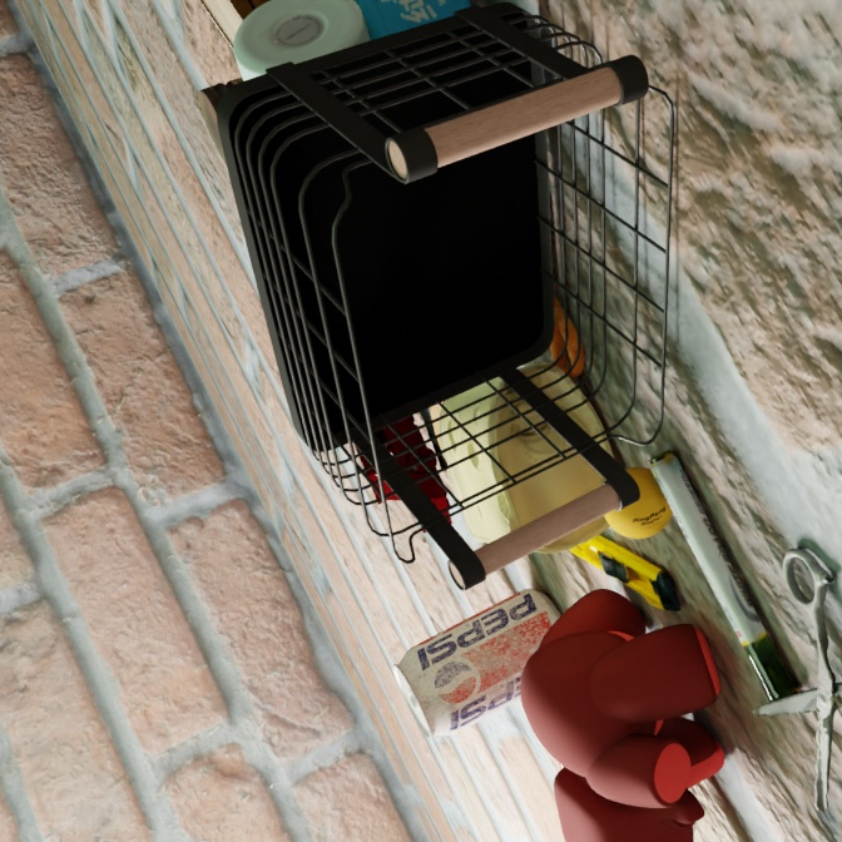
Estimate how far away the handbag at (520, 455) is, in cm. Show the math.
Edge pixels: (491, 379), (564, 551)
Actual size ≈ 11.8 cm
Apparent size = √((564 − 491)² + (551 − 379)²) = 187 px
Focal length ≈ 1150 px
Distance from the camera = focal length × actual size / apparent size = 1150 × 11.8 / 187 = 72.6 cm
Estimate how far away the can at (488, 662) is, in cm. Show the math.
Edge pixels: (408, 696), (558, 617)
Actual size ≈ 13.9 cm
Apparent size = √((558 − 408)² + (696 − 617)²) = 170 px
Distance from the camera = focal length × actual size / apparent size = 1150 × 13.9 / 170 = 94.0 cm
